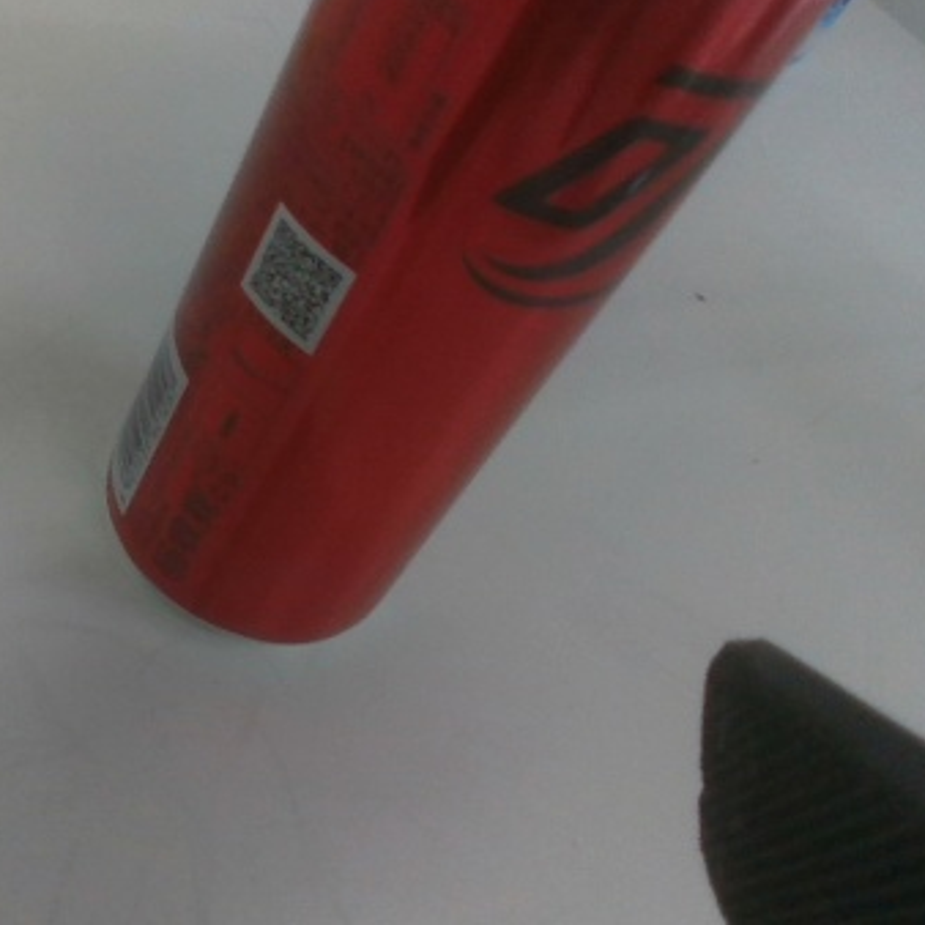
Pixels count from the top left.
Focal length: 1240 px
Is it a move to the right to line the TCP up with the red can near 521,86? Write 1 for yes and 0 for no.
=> 1
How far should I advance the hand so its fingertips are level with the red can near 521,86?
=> 0.050 m
